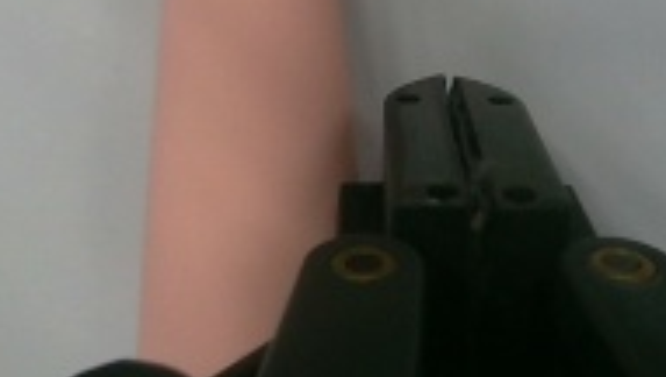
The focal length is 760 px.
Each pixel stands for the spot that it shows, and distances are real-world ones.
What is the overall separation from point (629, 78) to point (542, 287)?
0.068 m

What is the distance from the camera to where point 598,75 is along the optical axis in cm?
12.6

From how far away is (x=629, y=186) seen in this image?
123 mm

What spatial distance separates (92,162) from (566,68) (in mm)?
79

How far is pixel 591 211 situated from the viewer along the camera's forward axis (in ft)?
0.401

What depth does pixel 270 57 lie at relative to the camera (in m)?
0.090

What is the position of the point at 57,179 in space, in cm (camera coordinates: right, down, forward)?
(-4.2, -0.2, 11.9)

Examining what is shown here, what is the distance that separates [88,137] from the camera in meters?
0.120

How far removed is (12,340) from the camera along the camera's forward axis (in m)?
0.115

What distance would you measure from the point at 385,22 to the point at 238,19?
0.042 m

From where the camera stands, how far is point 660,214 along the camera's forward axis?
0.403 feet

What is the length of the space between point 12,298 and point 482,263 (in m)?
0.076

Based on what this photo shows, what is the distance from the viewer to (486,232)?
71mm

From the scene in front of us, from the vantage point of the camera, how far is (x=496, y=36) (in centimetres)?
12.6

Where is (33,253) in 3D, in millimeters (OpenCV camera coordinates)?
(-45, 9, 117)

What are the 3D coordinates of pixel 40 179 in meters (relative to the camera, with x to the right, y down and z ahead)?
(-0.045, -0.002, 0.119)
